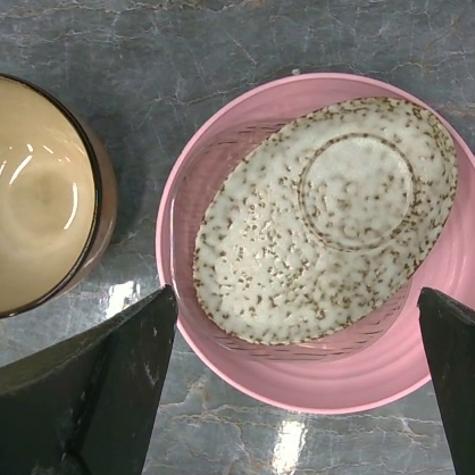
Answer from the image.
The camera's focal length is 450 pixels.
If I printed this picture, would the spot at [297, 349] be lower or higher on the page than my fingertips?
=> lower
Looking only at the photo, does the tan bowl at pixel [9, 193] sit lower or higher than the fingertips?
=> higher
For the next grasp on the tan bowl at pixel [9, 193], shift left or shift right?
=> left
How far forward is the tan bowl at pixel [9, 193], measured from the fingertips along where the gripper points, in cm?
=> approximately 12.6 cm
